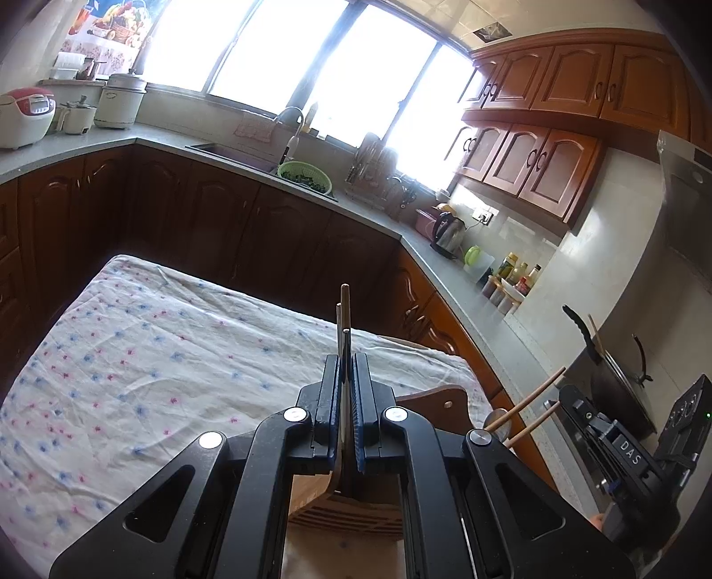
* **which farther the wooden utensil handle @ (537, 393) or the slatted wooden utensil holder @ (343, 512):** the wooden utensil handle
* **which farther the cloth-covered table @ (134, 356) or the point at (226, 257):** the point at (226, 257)
* **which farther the point at (508, 209) or the point at (317, 511):** the point at (508, 209)
* **which farther the point at (354, 240) or the point at (497, 300):** the point at (354, 240)
* **real distance the cloth-covered table @ (134, 356) to the point at (317, 511):** 26.2 cm
* **camera depth of the point at (279, 292):** 139.9 cm
* **the point at (285, 90) camera depth:** 146.7 cm
